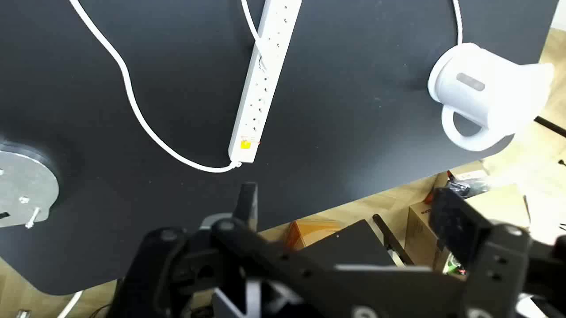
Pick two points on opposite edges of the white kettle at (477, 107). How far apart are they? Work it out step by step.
Physical span ≈ 21.8 cm
Endpoints: (458, 146), (502, 57)
Apparent span = √((502 − 458)² + (146 − 57)²) = 99 px
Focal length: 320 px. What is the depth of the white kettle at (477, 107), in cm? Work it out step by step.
Depth = focal length × physical span ÷ apparent span = 320 × 21.8 ÷ 99 = 70.5 cm
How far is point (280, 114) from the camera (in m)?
0.677
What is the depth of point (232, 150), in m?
0.653
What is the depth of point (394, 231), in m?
2.302
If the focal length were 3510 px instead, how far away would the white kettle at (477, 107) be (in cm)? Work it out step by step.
Depth = focal length × physical span ÷ apparent span = 3510 × 21.8 ÷ 99 = 772.9 cm
